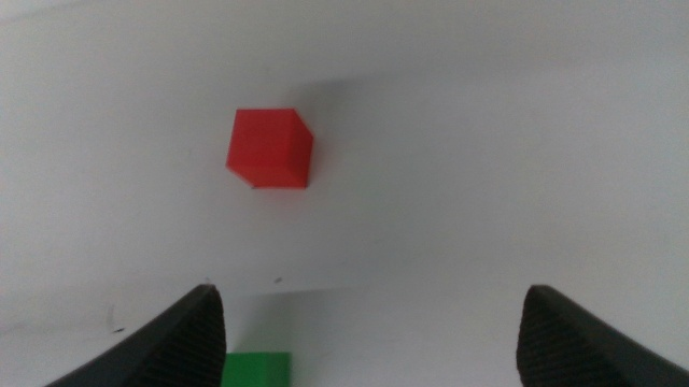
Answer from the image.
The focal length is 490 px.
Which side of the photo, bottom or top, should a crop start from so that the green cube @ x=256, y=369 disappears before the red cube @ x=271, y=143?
bottom

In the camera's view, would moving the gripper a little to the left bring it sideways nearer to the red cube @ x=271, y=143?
yes

